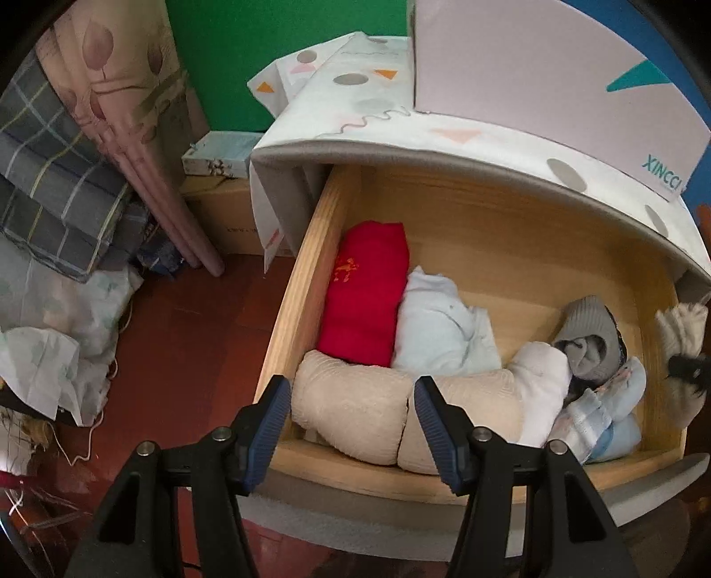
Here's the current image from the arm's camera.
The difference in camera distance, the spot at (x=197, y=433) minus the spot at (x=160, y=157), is 19.5 cm.
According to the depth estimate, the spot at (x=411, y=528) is 8.5 cm from the camera.
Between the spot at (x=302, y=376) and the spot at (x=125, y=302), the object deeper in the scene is the spot at (x=125, y=302).
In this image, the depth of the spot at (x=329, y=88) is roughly 18.0 cm.
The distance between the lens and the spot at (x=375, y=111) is 15.3 cm.
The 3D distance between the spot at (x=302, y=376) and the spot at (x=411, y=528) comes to 11.6 cm.
